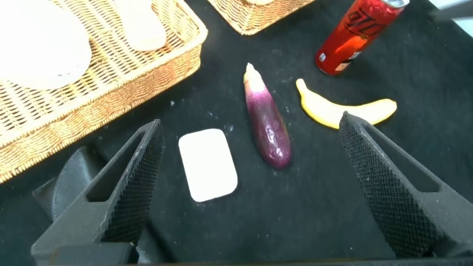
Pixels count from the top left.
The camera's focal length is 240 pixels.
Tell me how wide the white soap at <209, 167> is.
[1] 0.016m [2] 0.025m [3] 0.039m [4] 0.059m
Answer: [4]
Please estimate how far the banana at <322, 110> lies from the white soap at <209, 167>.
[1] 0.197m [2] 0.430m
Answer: [1]
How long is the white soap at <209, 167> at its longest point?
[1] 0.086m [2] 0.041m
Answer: [1]
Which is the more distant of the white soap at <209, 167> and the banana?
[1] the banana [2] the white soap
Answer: [1]
